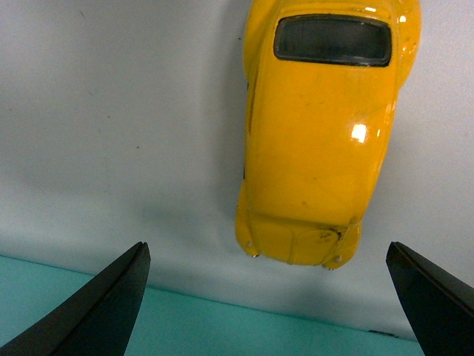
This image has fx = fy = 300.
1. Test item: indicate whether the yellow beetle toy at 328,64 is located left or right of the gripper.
Right, as far as I can tell.
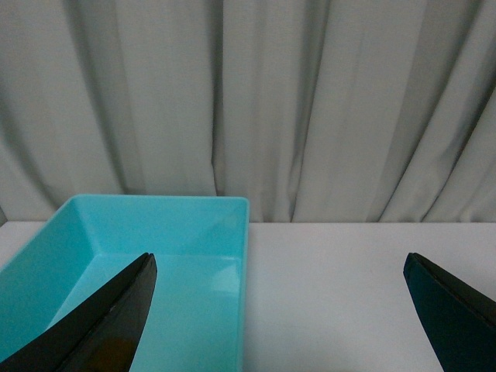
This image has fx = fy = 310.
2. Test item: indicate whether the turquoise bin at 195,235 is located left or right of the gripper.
Left, as far as I can tell.
